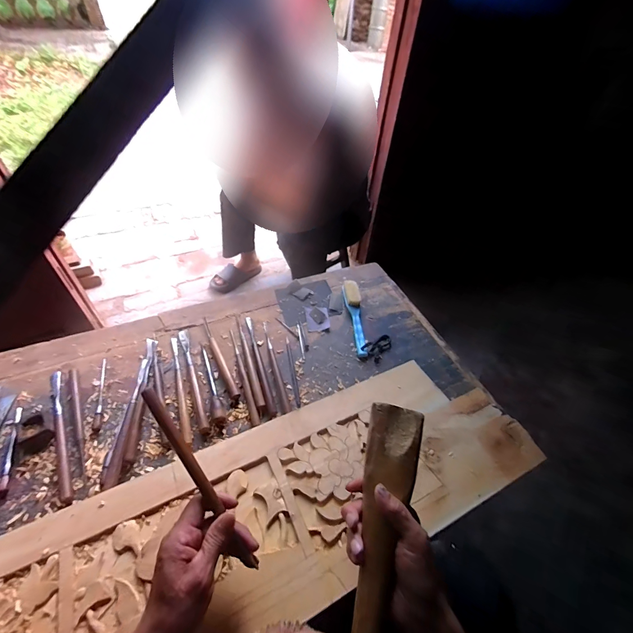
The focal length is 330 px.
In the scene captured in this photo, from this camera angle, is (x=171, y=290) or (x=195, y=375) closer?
(x=195, y=375)

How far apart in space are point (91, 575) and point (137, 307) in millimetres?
1248

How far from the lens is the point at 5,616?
38.3cm

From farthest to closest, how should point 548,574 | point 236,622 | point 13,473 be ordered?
1. point 13,473
2. point 236,622
3. point 548,574

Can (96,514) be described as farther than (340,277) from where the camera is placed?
No

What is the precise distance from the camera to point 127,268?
5.439 ft

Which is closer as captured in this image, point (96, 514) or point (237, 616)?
point (237, 616)

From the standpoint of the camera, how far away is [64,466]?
53.6cm

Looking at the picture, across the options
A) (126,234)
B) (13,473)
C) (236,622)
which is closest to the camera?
(236,622)

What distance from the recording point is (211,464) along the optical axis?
19.87 inches

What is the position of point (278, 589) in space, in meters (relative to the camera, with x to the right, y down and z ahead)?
(-0.049, 0.349, 0.416)

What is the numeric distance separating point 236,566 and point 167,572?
0.13 meters

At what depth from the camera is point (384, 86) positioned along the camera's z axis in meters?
1.18

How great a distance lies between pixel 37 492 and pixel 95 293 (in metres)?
1.19

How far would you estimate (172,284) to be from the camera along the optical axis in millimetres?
1572

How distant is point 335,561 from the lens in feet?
1.45

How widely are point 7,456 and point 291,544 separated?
50.2 centimetres

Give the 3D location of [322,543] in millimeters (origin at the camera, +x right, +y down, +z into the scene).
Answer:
(8, 319, 458)

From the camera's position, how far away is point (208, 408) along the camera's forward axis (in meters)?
0.62

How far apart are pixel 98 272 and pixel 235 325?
1215 millimetres

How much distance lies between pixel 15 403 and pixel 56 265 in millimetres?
646

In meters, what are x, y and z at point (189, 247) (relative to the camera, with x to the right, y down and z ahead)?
(-0.700, -0.382, 1.789)

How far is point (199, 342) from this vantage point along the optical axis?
2.377 ft
